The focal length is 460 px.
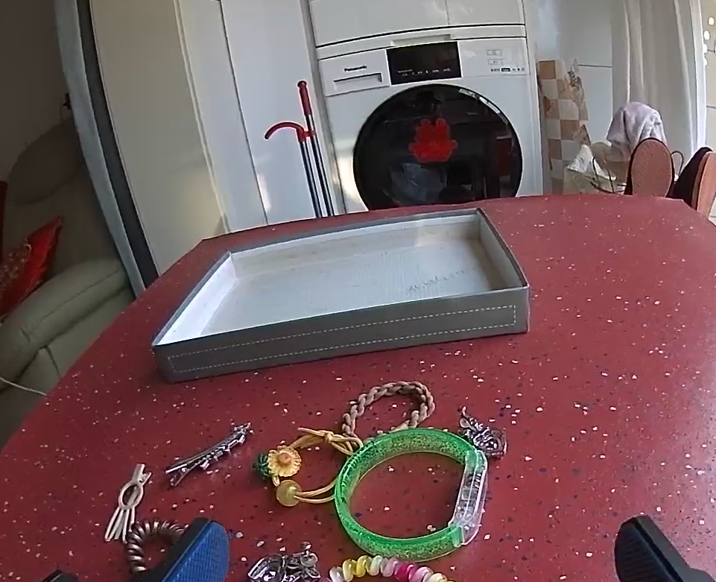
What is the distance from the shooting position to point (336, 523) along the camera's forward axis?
200mm

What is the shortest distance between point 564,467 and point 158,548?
22.1cm

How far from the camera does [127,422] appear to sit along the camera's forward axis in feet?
1.05

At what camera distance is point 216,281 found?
0.48m

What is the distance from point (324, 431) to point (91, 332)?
45.01 inches

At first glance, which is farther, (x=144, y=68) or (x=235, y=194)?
(x=235, y=194)

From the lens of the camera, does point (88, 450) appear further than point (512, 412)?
Yes

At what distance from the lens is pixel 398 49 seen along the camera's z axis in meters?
1.18

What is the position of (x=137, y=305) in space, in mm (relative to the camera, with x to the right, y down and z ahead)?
(-292, 6, 559)

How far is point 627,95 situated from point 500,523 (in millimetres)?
1310

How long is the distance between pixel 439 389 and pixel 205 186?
1.03 m

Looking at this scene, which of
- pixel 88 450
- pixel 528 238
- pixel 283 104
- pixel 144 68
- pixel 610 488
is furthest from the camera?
pixel 283 104

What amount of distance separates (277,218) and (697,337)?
1.34m

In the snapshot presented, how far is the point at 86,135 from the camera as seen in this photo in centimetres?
109.3

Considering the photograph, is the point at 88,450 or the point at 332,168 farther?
the point at 332,168

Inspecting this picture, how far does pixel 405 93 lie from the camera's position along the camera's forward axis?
4.050 feet

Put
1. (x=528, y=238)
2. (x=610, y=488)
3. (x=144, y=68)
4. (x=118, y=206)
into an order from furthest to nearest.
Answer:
(x=118, y=206), (x=144, y=68), (x=528, y=238), (x=610, y=488)

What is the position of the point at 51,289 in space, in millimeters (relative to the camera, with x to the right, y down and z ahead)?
(-819, -53, 1032)

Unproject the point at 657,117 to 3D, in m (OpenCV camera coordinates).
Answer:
(0.689, -0.468, 0.888)

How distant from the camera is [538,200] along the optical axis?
60.3 cm

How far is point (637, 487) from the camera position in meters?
0.17

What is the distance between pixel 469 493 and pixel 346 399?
0.12 metres

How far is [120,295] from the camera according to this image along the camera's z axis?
1.27m
